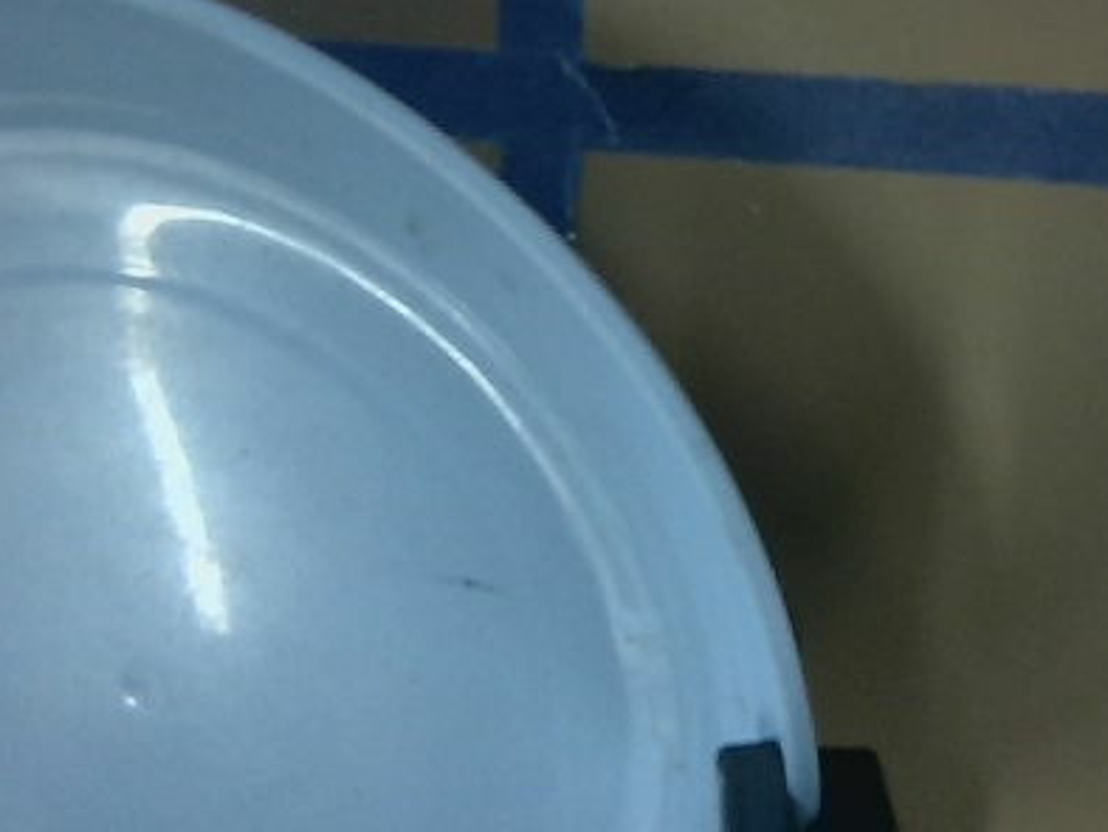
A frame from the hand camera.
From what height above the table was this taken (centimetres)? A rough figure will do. 14
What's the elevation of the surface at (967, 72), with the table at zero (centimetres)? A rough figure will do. 0
